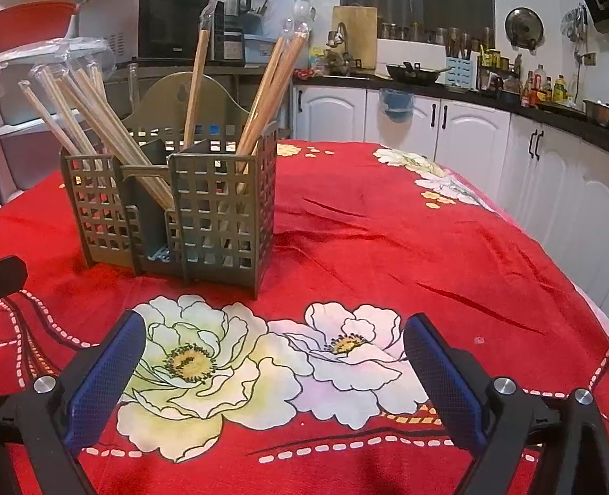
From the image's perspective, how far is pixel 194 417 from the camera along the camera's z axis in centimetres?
14.6

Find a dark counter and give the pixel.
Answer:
[589, 131]

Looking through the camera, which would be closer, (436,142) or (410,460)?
(410,460)

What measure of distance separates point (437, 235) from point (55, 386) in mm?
331

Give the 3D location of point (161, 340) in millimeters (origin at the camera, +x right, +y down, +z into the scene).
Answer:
(-90, 61, 189)

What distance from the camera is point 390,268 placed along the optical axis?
0.900 ft

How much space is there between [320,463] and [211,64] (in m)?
1.25

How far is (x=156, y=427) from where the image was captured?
136 mm

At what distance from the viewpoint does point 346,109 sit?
168.1 cm

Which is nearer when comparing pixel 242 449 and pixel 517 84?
pixel 242 449

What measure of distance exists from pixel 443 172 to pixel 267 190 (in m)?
0.46

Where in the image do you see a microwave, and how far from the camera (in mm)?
(166, 21), 759 mm

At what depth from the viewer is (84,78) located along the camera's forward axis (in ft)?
0.54

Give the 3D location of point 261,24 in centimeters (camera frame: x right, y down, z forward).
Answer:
(-22.9, -130.7, 158.7)

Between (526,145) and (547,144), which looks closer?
(547,144)

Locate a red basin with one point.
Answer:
(23,24)

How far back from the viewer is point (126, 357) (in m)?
0.09

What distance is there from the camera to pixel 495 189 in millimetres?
1593

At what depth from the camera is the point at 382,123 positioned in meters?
1.65

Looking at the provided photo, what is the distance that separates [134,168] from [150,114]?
84 millimetres
